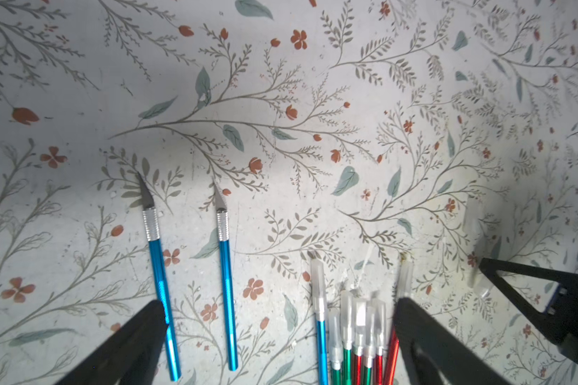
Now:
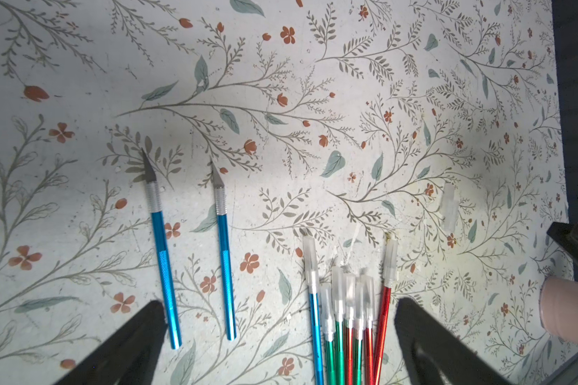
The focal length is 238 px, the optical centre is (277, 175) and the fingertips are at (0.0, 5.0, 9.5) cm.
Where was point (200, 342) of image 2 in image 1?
[201, 371]
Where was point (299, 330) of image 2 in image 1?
[304, 357]
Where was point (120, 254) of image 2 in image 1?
[116, 283]
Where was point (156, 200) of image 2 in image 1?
[154, 228]
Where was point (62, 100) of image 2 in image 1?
[53, 122]
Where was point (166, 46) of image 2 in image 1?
[165, 58]
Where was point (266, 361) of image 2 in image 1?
out of view
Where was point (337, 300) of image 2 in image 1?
[346, 327]
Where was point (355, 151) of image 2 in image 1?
[370, 166]
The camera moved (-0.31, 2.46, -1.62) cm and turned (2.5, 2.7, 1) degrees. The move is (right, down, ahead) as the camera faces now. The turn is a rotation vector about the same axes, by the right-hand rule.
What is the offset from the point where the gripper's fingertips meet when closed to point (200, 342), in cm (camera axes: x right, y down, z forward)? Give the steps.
Same point in image 1: (201, 371)
Lens distortion: small
Without the rotation = (201, 371) rotated by (-2.5, -2.7, -1) degrees = (189, 394)
Shift in y = 394 - 342 = 52 px
Pixels from centre = 394 - 175 = 219 px
Depth = (focal length · move down - pixels from centre · move ahead) / shift = (238 · 2.46 - 219 · (-1.62)) / 52 = (585.48 - (-354.78)) / 52 = 940.26 / 52 = 18.1 cm
Right of the camera ≈ -5.9 cm
Down from the camera ≈ 11.9 cm
Offset = (right, down, depth) - fingertips = (-5.9, 11.9, 18.1) - (0.0, 5.0, 9.5) = (-5.9, 6.9, 8.6) cm
Between the fingers? no
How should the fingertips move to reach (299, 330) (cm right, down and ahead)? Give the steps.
Same point in image 1: (304, 357)
Lens distortion: small
Without the rotation = (304, 357) rotated by (-2.5, -2.7, -1) degrees = (297, 373)
Shift in y = 373 - 330 = 43 px
Pixels from centre = 373 - 175 = 198 px
Depth = (focal length · move down - pixels from centre · move ahead) / shift = (238 · 2.46 - 198 · (-1.62)) / 43 = (585.48 - (-320.76)) / 43 = 906.24 / 43 = 21.1 cm
Right of the camera ≈ 1.9 cm
Down from the camera ≈ 12.9 cm
Offset = (right, down, depth) - fingertips = (1.9, 12.9, 21.1) - (0.0, 5.0, 9.5) = (1.9, 7.9, 11.6) cm
Between the fingers? no
